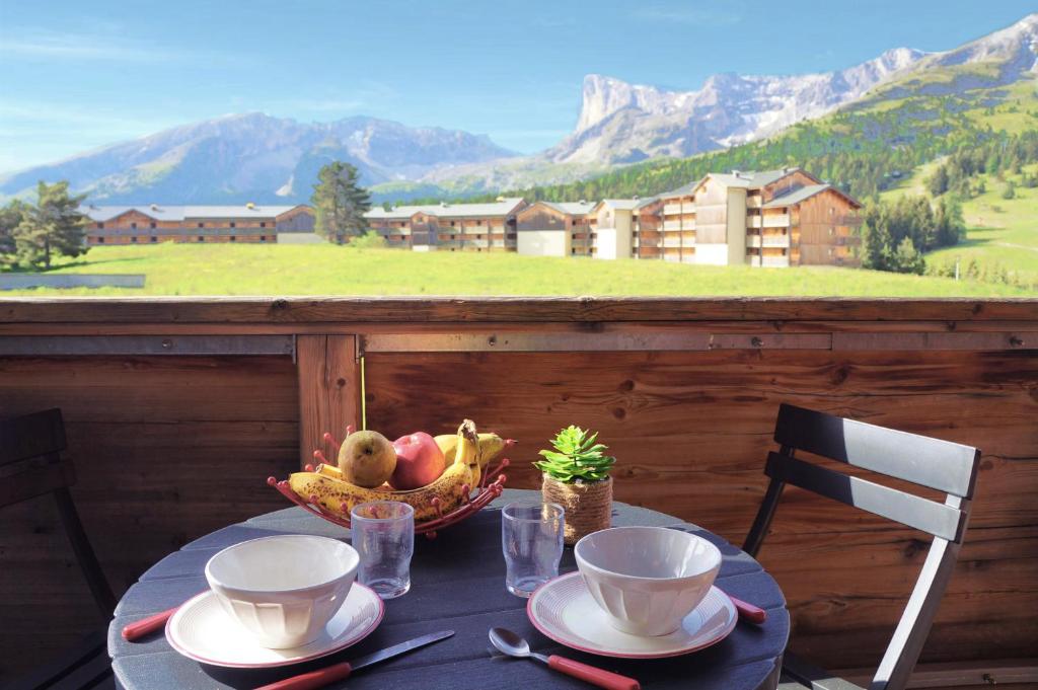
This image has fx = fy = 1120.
> If you measured from the camera, would the white ceramic bowl at <284, 586> or the banana at <416, 499> be closer? Use a full sentence.
Out of the white ceramic bowl at <284, 586> and the banana at <416, 499>, closest to the camera is the white ceramic bowl.
> If you measured from the camera, would the wire fruit basket or the white plate with red rim at <241, 646> be closer? Use a full sentence.
Out of the wire fruit basket and the white plate with red rim at <241, 646>, closest to the camera is the white plate with red rim.
> Guess how far the clear glass tumbler at <384, 546> is from the lens. In centimeters, please. Use a full sentence.
The camera sees the clear glass tumbler at <384, 546> at a depth of 114.2 centimeters.
> How much does the banana at <416, 499> measure along its longest side in centimeters? Use a full sentence.
Based on the photo, the length of the banana at <416, 499> is estimated at 20.2 centimeters.
